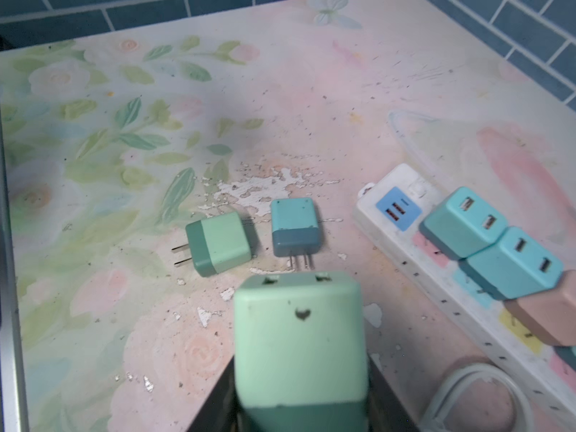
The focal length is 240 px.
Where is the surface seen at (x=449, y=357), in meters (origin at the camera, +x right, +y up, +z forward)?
(0.137, -0.112, 0.196)

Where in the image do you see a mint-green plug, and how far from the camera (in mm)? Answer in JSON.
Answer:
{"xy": [299, 337], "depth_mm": 69}

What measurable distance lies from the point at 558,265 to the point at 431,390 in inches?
4.91

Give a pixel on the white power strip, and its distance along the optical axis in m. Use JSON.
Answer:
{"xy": [377, 213], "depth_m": 0.222}

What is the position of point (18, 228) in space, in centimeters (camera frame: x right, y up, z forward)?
(-24.3, -1.1, 23.0)

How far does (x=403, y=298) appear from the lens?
217mm

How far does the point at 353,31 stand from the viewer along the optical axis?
432 mm

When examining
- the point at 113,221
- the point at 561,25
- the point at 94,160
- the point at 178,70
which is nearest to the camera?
the point at 113,221

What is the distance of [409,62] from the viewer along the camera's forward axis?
1.312 feet

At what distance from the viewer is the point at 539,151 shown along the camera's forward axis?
322 mm

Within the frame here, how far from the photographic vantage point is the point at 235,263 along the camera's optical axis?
21.3 cm

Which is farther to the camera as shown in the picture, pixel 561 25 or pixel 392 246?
pixel 561 25

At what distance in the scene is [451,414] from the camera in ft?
0.581

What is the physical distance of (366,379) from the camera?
0.070 metres

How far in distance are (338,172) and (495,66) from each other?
0.378 metres

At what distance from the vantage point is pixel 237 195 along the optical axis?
0.851ft

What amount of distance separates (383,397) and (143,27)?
1.690 ft

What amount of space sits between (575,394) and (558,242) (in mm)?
164
